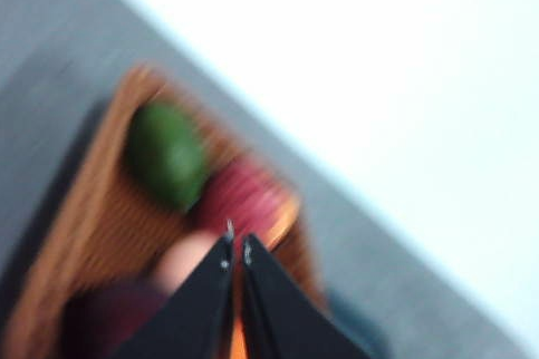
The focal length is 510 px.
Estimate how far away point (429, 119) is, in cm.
79.6
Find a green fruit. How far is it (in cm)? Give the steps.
Location: (164, 148)
Edges: (141, 181), (193, 128)
Size in the image = √((193 - 141)² + (181 - 128)²) = 74 px
True size ≈ 5.4 cm
Depth = focal length · true size / size in the image = 510 · 5.4 / 74 = 37.2 cm
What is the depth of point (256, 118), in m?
0.73
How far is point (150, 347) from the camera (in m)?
0.08
